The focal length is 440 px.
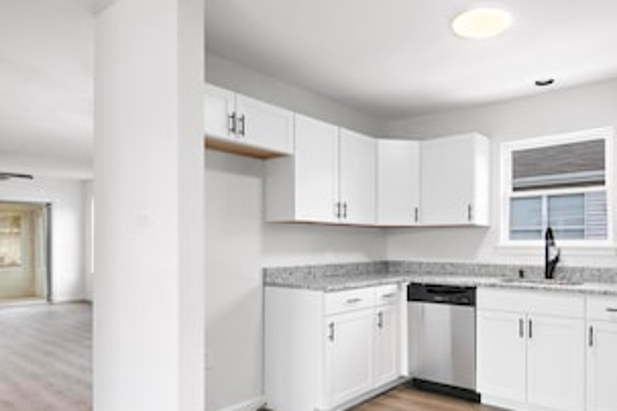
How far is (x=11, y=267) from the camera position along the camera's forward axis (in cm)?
1002

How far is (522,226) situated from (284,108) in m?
2.22

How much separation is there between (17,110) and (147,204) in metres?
3.60

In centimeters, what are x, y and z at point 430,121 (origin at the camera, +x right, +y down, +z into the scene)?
(126, -83, 429)

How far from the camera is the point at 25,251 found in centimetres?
1028

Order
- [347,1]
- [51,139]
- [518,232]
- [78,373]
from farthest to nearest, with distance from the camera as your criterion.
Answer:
[51,139]
[78,373]
[518,232]
[347,1]

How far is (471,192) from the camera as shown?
362cm

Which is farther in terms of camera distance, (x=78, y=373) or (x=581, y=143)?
(x=78, y=373)

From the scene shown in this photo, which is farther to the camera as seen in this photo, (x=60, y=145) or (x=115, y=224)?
(x=60, y=145)

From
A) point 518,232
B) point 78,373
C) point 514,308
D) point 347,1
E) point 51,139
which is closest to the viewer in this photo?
point 347,1

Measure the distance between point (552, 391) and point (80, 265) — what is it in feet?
31.5

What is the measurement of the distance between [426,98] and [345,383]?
247 centimetres

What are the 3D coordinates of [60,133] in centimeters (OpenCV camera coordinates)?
(-278, -82, 614)

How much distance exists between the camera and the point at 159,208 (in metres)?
2.29

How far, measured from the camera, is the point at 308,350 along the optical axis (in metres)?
3.11

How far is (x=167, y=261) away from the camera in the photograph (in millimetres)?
2225

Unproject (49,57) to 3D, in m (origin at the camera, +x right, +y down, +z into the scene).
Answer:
(-1.74, -1.03, 3.74)

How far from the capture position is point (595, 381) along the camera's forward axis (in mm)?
2476

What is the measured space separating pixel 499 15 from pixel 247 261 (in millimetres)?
2352

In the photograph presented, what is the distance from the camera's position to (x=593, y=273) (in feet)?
9.96

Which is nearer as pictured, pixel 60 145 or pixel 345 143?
pixel 345 143

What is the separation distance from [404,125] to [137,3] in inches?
106

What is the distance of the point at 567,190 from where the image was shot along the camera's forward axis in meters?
3.30
